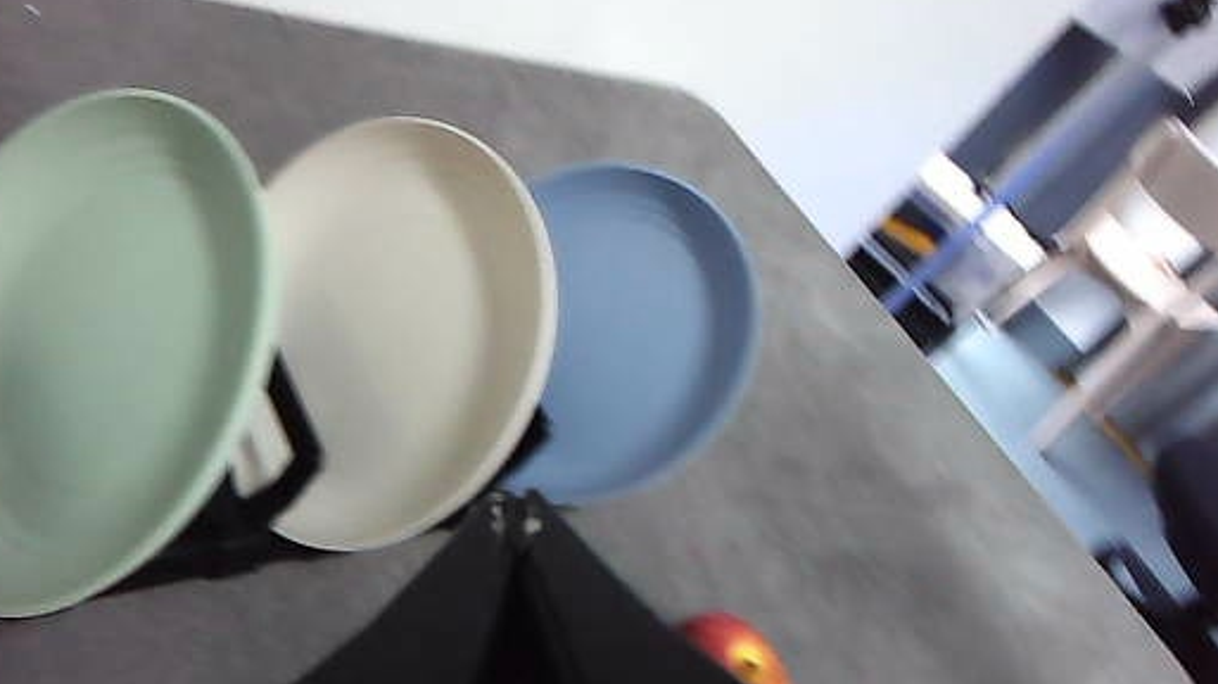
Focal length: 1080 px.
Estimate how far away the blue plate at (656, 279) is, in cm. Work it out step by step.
Actual size ≈ 18.1 cm
Edge pixels: (622, 492), (653, 171)
Apparent size = √((653 - 622)² + (492 - 171)²) = 322 px
Depth = focal length · actual size / apparent size = 1080 · 18.1 / 322 = 60.7 cm
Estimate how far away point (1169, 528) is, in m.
2.108
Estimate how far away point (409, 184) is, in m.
0.519
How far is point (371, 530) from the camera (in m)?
0.468
